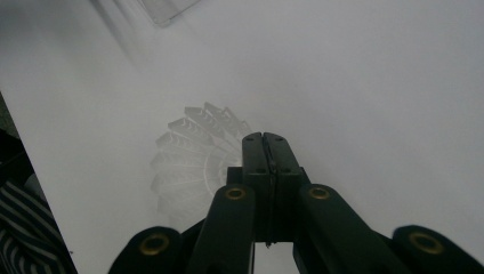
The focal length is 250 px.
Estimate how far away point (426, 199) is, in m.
0.188
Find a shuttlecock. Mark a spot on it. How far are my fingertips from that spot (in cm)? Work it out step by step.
Where the fingertips would meet: at (261, 151), depth ≈ 11.2 cm
Shuttlecock: at (188, 166), depth ≈ 20.6 cm
Forward = object depth − fingertip depth = 20.6 − 11.2 = 9.4 cm
Right of the fingertips ≈ -5.3 cm
Down from the fingertips ≈ 1.8 cm
Straight-line distance = √(forward² + right² + down²) = √(9.4² + (-5.3)² + 1.8²) = 10.9 cm
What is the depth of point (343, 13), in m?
0.236
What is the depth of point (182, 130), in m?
0.213
